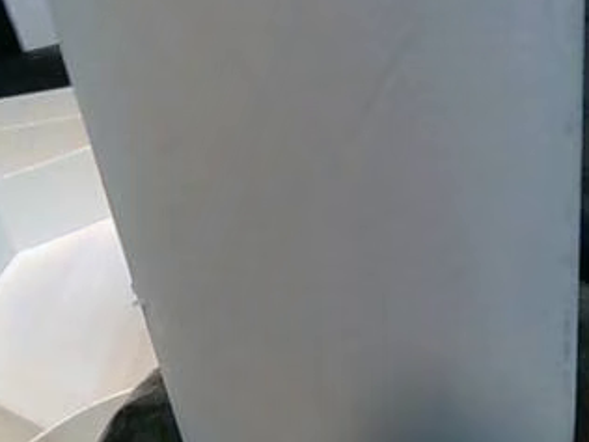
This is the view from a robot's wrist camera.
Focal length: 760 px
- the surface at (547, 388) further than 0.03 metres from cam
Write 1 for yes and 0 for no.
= 1
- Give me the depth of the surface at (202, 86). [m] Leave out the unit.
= 0.052
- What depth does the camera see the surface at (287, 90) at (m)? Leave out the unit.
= 0.051
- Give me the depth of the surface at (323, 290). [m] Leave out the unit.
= 0.053
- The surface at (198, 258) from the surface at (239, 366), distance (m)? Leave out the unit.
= 0.009
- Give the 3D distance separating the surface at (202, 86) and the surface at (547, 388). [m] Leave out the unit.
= 0.035
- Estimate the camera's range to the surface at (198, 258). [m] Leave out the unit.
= 0.056
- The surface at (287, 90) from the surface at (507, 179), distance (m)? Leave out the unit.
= 0.017
